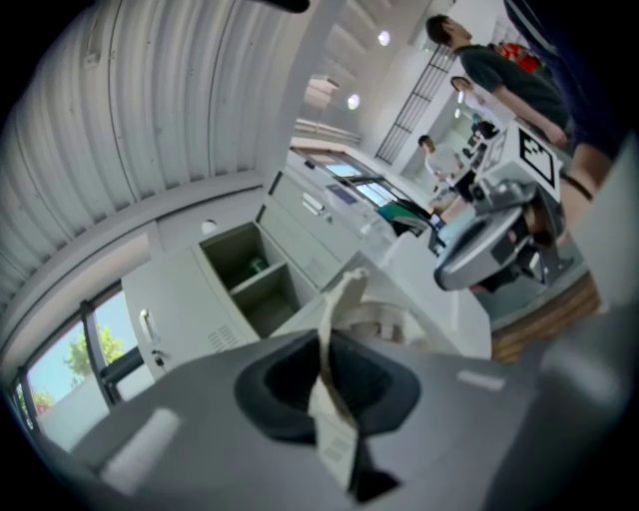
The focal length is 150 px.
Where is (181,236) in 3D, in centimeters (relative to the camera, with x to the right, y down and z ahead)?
(-107.7, -15.3, 90.9)

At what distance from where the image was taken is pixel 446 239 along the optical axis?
2545 mm

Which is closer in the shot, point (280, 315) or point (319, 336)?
point (319, 336)

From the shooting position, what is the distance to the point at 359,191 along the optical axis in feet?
10.219

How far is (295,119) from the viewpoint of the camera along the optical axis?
3.664 feet

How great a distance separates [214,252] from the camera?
548mm

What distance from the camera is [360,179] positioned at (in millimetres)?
3676

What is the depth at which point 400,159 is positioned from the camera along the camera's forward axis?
491.6 cm

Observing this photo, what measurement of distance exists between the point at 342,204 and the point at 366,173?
341.1 cm

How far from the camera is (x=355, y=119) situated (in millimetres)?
4632

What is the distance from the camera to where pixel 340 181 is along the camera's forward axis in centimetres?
311.3

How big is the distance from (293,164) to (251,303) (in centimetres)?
235.6

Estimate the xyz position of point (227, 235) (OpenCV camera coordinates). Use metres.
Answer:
(-0.381, -0.085, 0.551)

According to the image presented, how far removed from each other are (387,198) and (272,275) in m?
3.919

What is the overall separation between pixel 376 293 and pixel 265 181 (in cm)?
160.3

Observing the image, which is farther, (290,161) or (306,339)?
(290,161)

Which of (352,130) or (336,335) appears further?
(352,130)
